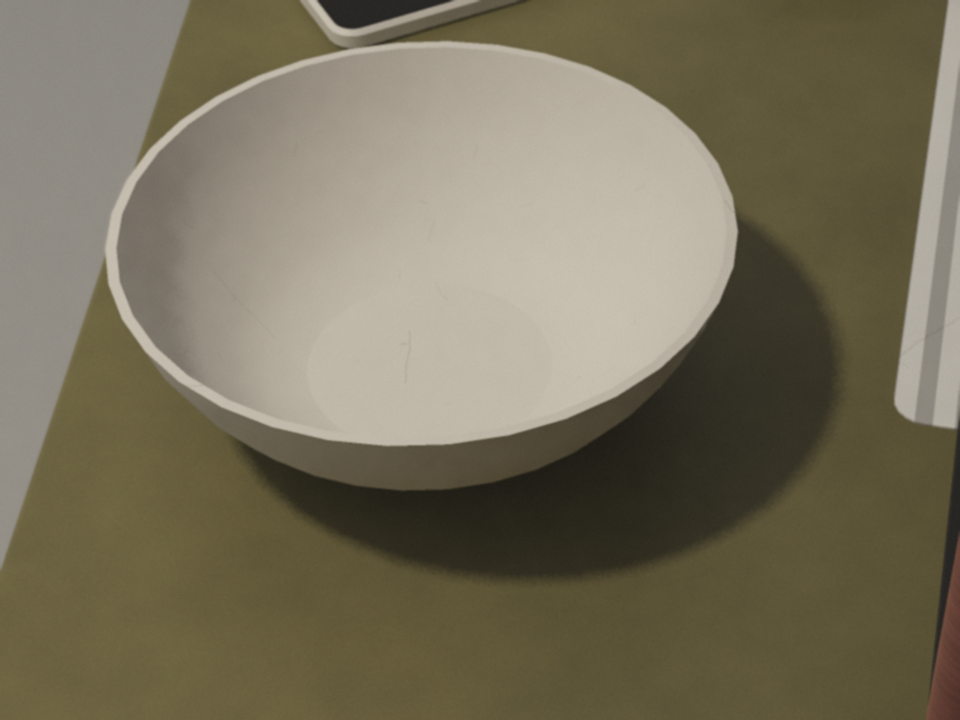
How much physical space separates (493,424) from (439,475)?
67 mm

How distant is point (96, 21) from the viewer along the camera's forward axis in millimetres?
2179

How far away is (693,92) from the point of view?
2.473 ft

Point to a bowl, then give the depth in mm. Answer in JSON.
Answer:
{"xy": [422, 260], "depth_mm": 683}

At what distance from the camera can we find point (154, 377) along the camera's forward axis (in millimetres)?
656

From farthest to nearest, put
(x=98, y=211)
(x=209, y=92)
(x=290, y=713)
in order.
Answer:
(x=98, y=211)
(x=209, y=92)
(x=290, y=713)

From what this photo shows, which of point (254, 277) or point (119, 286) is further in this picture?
point (254, 277)

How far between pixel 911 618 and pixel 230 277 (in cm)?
22.5

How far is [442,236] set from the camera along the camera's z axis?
0.685m

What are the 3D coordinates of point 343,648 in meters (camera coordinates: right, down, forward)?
(-0.036, 0.076, 0.577)

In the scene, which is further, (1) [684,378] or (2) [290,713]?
(1) [684,378]

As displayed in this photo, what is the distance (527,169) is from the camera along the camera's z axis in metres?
0.680

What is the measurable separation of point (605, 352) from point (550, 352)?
18 millimetres

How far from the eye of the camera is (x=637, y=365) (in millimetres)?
625

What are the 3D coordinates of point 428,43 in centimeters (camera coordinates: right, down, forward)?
(-1.6, -9.8, 67.7)

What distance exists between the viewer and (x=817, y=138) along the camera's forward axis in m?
0.733

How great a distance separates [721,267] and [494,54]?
0.398 feet

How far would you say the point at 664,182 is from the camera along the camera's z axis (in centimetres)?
64.9
